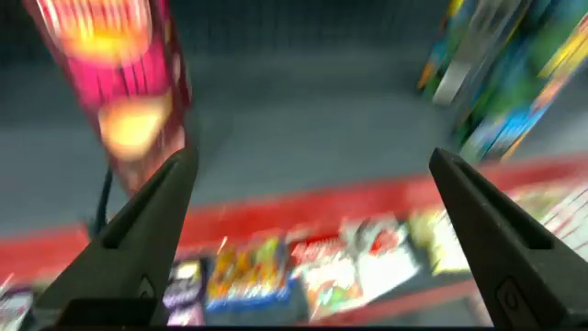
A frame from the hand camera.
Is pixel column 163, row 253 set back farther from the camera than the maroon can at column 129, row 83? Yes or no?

no

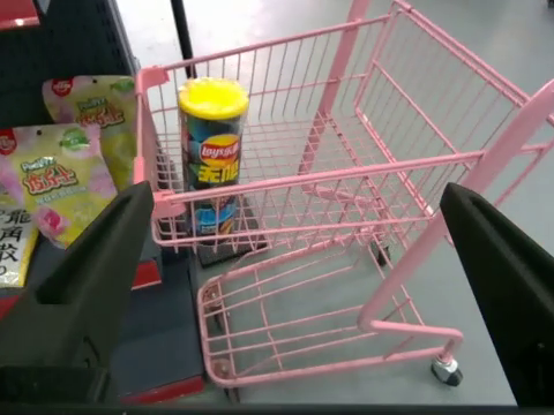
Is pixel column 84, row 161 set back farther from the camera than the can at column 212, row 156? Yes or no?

yes

